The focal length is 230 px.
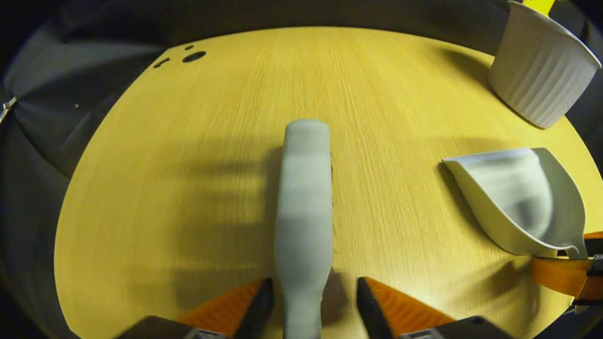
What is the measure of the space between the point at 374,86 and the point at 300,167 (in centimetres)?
22.0

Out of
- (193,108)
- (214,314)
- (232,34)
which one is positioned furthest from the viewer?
(232,34)

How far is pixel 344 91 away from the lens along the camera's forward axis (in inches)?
10.93

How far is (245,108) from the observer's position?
0.27 meters

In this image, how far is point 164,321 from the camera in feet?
0.20

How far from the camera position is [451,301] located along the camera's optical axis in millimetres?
127

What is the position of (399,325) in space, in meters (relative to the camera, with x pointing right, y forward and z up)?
(0.042, 0.068, -0.076)

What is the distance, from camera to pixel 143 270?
154 millimetres

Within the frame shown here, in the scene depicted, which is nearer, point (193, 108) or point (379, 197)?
point (379, 197)

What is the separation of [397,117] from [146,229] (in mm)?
310

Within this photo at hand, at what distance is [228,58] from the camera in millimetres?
359

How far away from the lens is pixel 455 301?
0.13m

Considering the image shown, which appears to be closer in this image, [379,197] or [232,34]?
[379,197]

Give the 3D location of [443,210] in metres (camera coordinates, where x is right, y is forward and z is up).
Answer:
(0.133, 0.177, -0.042)

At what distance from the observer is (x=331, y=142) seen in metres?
0.23

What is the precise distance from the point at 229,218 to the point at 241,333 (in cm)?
12.5

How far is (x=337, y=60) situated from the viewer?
33.0 centimetres

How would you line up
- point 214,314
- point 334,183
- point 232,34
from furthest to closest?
1. point 232,34
2. point 334,183
3. point 214,314

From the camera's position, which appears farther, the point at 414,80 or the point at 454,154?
the point at 414,80

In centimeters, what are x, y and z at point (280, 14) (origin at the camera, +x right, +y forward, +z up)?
(-5.3, 40.6, 41.3)

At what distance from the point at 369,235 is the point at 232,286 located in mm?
121

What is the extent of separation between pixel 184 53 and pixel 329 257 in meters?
0.56

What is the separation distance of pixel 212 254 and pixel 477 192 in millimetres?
247
